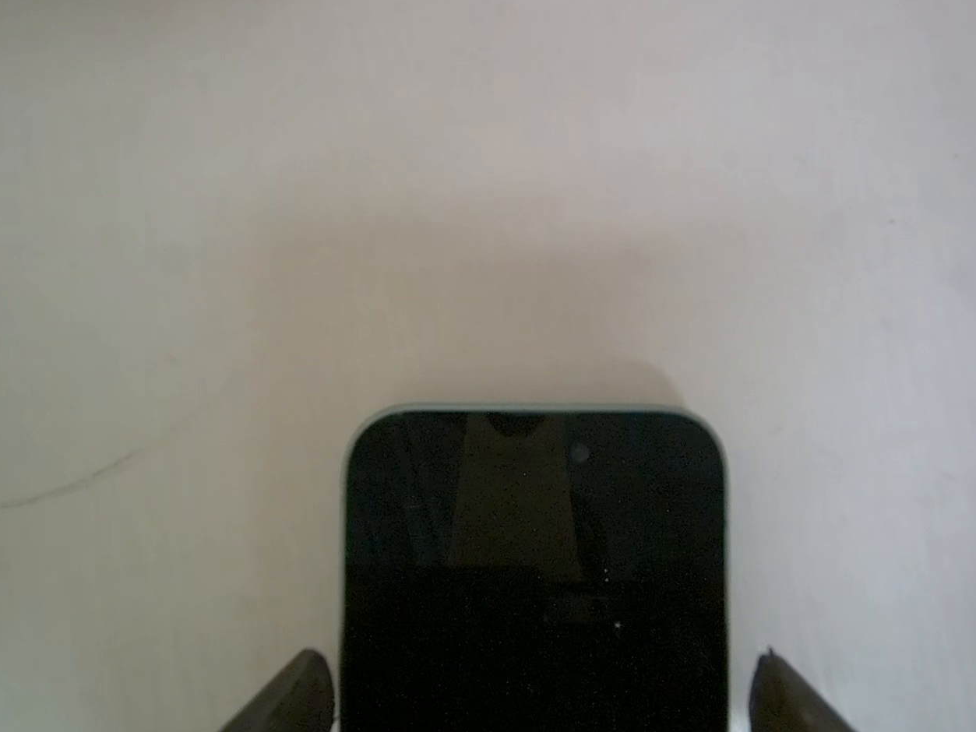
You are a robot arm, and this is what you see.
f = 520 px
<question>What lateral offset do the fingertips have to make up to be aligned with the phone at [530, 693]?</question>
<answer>Left by 2mm.</answer>
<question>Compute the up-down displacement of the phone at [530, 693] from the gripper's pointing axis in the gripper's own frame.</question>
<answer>Down by 6mm.</answer>
